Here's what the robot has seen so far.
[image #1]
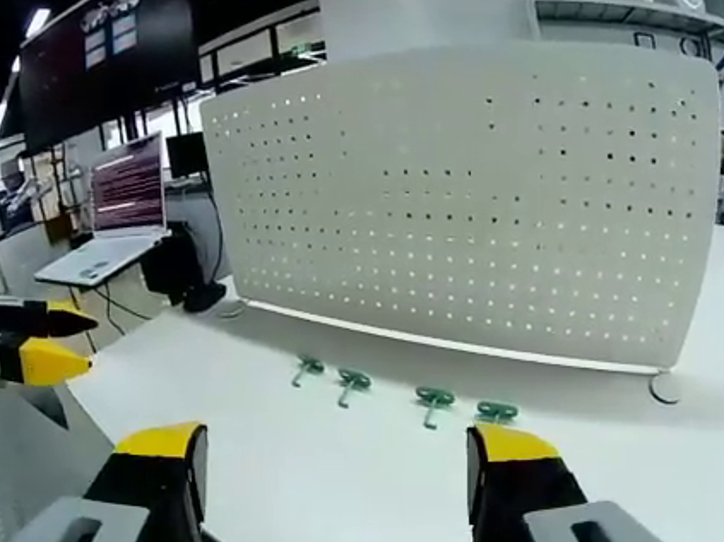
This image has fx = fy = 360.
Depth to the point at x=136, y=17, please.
The point at x=136, y=17 is at a depth of 51.2cm.

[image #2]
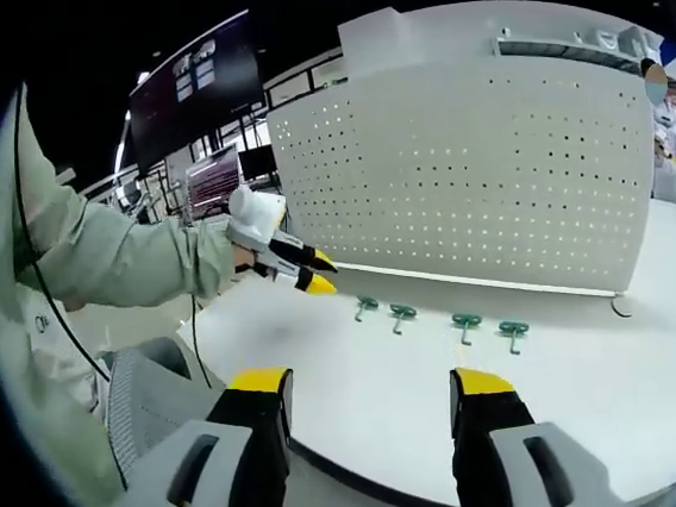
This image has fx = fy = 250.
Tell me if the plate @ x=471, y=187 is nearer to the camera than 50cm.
yes

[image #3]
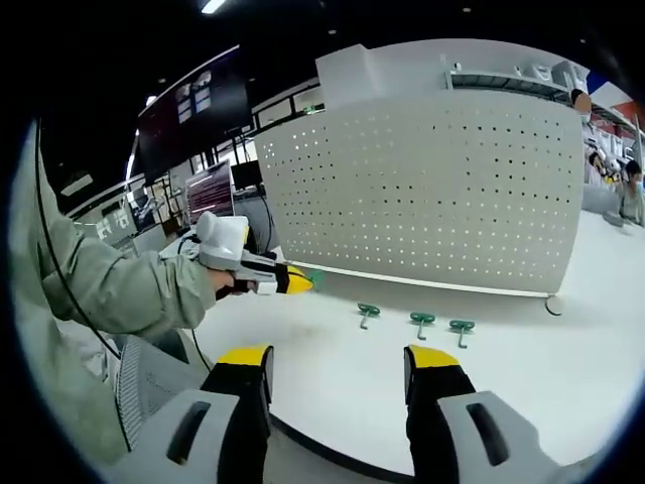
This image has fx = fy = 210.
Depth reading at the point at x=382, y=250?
The distance from the camera to the point at x=382, y=250 is 43.3cm.

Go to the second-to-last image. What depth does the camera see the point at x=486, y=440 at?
The z-distance from the camera to the point at x=486, y=440 is 4.4cm.

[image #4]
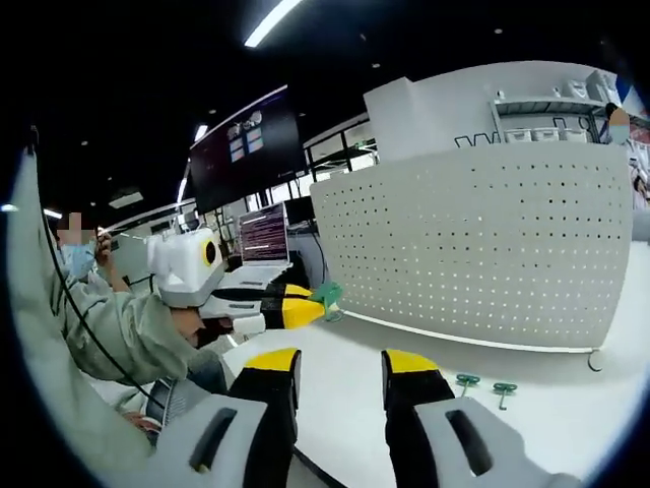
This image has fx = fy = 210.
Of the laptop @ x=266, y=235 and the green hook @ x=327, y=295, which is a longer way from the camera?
Of the laptop @ x=266, y=235 and the green hook @ x=327, y=295, the one sitting further away is the laptop.

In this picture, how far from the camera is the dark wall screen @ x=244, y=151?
In this image, the depth of the dark wall screen @ x=244, y=151 is roughly 67.8cm.

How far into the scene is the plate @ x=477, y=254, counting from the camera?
Looking through the camera, the plate @ x=477, y=254 is about 30.6cm away.

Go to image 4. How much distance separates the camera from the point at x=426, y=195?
Relative to the camera, the point at x=426, y=195 sits at a depth of 34.1cm.

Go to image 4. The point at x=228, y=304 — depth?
Seen from the camera, the point at x=228, y=304 lies at a depth of 18.5cm.

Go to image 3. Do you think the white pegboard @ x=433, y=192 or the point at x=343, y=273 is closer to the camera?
Depth-wise, of the white pegboard @ x=433, y=192 and the point at x=343, y=273, the nearer is the white pegboard @ x=433, y=192.

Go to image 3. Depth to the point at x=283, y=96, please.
Measured from the camera, the point at x=283, y=96 is 327.6cm away.

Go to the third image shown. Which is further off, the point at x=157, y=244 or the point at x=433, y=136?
Between the point at x=157, y=244 and the point at x=433, y=136, the greater distance from the camera belongs to the point at x=157, y=244.

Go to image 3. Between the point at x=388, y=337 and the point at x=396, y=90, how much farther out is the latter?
The range offset of the point at x=396, y=90 beyond the point at x=388, y=337 is 174.4cm.

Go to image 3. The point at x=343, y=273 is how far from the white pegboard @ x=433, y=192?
The distance of the white pegboard @ x=433, y=192 from the point at x=343, y=273 is about 28.5cm.

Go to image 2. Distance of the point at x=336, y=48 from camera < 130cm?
no

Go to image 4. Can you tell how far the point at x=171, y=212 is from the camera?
The distance between the lens and the point at x=171, y=212 is 415.6cm.

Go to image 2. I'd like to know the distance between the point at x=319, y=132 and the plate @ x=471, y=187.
The plate @ x=471, y=187 lies at a distance from the point at x=319, y=132 of about 28.3cm.

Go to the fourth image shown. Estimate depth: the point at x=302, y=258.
The point at x=302, y=258 appears at a camera distance of 275.2cm.

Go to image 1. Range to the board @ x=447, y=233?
Seen from the camera, the board @ x=447, y=233 lies at a depth of 40.8cm.

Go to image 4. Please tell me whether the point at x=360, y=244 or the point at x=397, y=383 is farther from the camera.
Given the point at x=360, y=244 and the point at x=397, y=383, the farther one from the lens is the point at x=360, y=244.

